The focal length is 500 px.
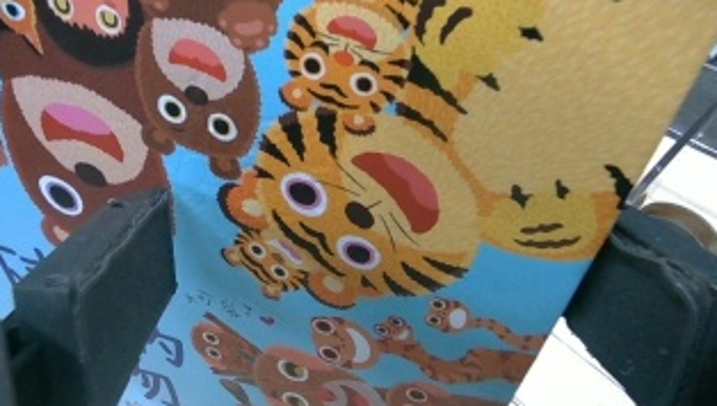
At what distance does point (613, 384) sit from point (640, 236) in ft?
0.780

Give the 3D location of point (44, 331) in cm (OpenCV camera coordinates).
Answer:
(-4.0, 1.6, 6.0)

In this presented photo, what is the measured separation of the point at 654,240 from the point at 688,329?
0.049 ft

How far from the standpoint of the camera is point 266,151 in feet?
0.313

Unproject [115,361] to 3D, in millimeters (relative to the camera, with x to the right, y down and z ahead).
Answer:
(-35, 23, 70)

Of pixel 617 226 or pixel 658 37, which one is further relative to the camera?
pixel 617 226

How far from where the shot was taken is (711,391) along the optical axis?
0.069 m

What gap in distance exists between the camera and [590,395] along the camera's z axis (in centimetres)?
27.4

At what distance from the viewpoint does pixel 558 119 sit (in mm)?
79

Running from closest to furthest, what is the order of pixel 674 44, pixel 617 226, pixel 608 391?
pixel 674 44 < pixel 617 226 < pixel 608 391

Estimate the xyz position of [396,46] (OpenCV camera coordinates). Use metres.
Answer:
(0.006, -0.025, 0.078)

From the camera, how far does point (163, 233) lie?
8.8 cm

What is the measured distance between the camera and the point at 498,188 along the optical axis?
0.088 meters

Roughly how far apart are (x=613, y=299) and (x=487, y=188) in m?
0.025

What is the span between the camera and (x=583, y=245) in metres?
0.077

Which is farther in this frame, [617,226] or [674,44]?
[617,226]

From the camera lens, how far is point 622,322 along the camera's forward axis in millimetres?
78

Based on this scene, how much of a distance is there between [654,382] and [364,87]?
2.38 inches

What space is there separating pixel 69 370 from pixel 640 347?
0.079m

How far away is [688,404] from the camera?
70 millimetres

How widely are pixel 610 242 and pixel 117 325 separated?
75mm

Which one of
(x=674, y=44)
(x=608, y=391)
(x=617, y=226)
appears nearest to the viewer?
(x=674, y=44)
